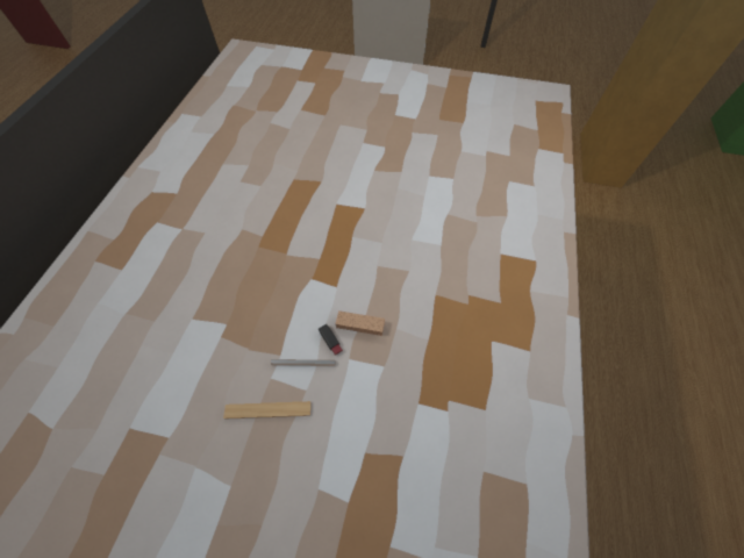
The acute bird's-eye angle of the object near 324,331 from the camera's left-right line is 57°.
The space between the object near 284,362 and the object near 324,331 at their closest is 0.6 cm.
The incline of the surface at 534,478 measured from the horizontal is 0°.
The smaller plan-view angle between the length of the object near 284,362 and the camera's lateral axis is 1°.
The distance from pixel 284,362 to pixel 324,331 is 6.6 cm.
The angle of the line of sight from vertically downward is 30°.
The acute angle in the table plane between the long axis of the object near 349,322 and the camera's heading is 80°.
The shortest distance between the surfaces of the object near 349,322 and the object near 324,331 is 0.8 cm.
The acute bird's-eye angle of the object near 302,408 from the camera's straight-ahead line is 88°.
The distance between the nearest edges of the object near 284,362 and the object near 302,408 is 4.5 cm.
